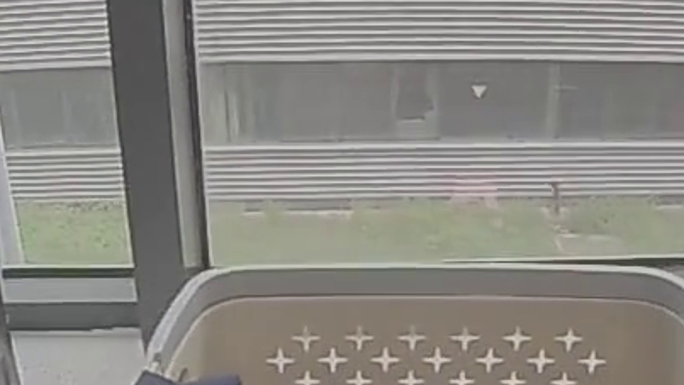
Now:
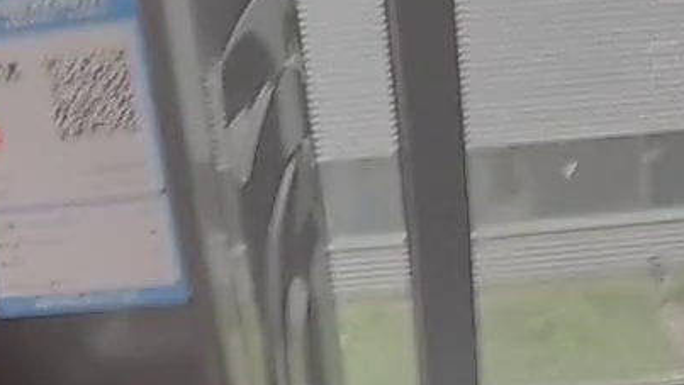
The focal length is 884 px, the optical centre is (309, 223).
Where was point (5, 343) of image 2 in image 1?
out of view
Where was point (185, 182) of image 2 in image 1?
out of view
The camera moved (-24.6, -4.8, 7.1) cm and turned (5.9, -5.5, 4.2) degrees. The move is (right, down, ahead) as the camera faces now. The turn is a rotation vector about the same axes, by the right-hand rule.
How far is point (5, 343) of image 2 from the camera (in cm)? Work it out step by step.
Match in image 1: out of view, so can't triangulate
Estimated depth ≈ 29.2 cm
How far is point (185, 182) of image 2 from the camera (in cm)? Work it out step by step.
Match in image 1: out of view, so can't triangulate
Estimated depth ≈ 27.1 cm
